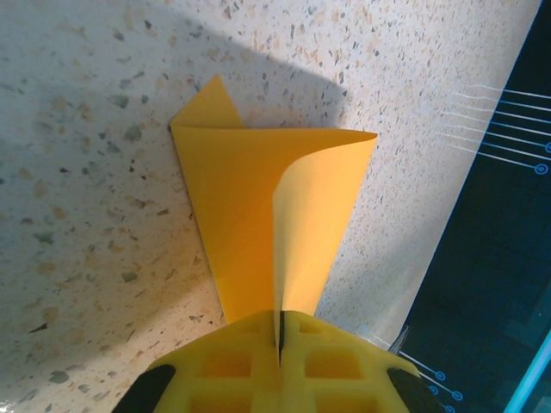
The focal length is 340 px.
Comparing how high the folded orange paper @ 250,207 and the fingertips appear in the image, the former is higher.
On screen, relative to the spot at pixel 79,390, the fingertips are higher.
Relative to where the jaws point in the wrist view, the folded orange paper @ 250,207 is 1 in up.
